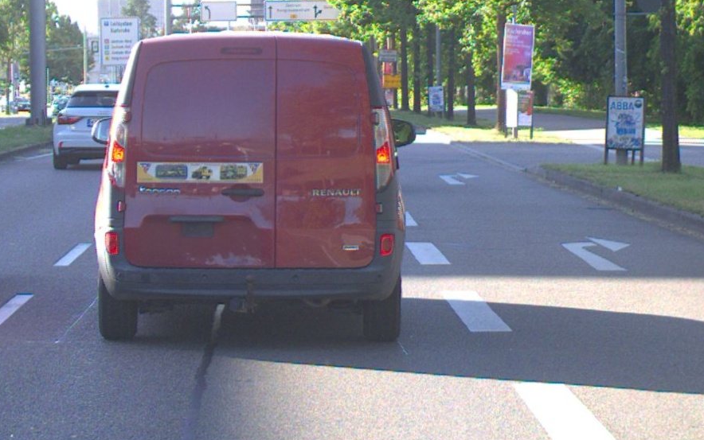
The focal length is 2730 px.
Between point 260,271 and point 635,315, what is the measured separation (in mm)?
3775

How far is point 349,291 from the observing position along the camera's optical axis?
48.2 feet

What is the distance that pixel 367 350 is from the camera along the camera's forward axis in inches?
602

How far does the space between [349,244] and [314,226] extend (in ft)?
0.70

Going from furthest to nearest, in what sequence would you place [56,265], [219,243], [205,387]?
[56,265] > [219,243] > [205,387]

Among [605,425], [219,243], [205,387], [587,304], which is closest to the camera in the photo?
[605,425]

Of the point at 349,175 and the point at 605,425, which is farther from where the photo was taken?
the point at 349,175

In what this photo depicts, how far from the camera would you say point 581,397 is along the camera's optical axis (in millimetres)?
13080

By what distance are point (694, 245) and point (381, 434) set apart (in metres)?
13.6

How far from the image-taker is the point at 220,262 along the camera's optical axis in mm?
14693

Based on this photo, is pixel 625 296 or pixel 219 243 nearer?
pixel 219 243

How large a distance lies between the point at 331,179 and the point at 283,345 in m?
1.28

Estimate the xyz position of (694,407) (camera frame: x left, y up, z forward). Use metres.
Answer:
(-1.59, -0.86, 12.68)

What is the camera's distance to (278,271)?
14711mm

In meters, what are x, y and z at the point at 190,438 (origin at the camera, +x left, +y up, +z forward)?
(0.68, -0.92, 11.57)

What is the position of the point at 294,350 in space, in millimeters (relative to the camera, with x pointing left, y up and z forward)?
(322, -720, 15185)

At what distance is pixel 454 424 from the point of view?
1201 centimetres

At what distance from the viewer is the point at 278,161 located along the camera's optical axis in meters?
14.6

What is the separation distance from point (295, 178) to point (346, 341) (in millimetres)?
1444

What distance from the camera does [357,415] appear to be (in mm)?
12390

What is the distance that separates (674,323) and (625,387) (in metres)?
3.61

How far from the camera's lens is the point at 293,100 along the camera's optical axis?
1466 cm
